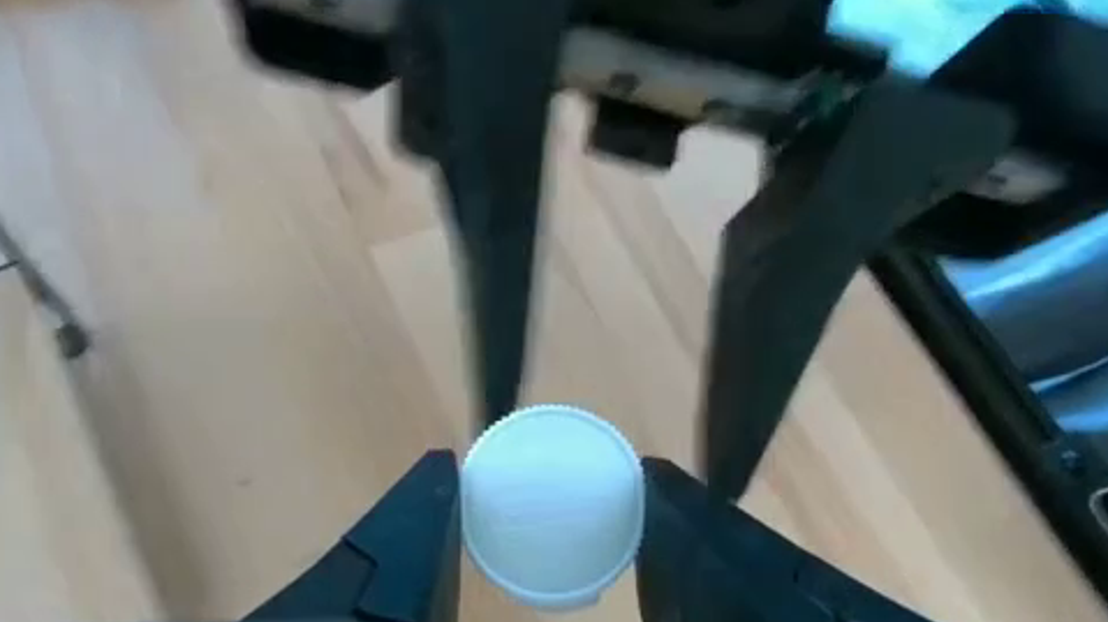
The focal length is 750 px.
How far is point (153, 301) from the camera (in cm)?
26.6
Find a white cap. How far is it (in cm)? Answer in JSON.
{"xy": [549, 472], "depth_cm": 10.4}
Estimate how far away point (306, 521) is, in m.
0.242
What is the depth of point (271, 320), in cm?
26.9
